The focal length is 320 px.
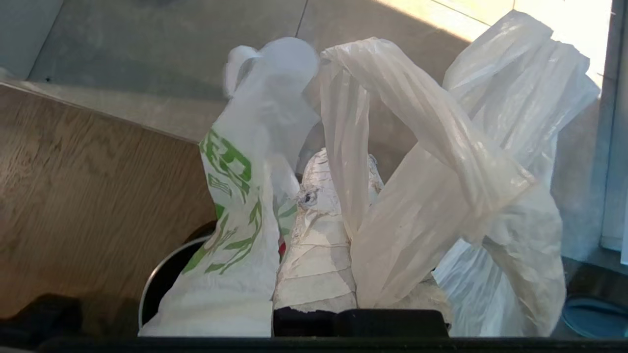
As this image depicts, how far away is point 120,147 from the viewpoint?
2.342 ft

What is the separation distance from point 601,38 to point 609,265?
0.826m

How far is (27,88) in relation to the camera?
690mm

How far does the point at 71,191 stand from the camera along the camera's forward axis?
679 mm

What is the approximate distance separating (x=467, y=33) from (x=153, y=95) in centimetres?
94.3

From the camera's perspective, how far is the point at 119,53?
74.5 centimetres

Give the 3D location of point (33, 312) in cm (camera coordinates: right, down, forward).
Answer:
(-47.6, 22.7, 52.7)

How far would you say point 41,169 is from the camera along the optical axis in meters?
0.673

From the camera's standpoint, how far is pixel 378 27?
922 mm

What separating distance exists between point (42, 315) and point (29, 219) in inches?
9.33

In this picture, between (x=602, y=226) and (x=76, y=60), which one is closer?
(x=76, y=60)

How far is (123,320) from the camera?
66.6cm

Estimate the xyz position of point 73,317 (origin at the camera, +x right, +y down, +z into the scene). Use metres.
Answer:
(-0.459, 0.264, 0.591)

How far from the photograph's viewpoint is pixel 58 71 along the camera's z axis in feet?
2.326

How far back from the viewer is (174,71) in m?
0.767

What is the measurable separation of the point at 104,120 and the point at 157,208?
23.4cm

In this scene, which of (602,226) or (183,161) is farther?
(602,226)

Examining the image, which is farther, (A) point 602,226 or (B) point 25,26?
(A) point 602,226

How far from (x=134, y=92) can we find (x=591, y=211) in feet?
4.711

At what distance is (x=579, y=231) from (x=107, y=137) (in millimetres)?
1390

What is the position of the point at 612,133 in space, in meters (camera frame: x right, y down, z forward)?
(1.086, -0.164, 1.146)
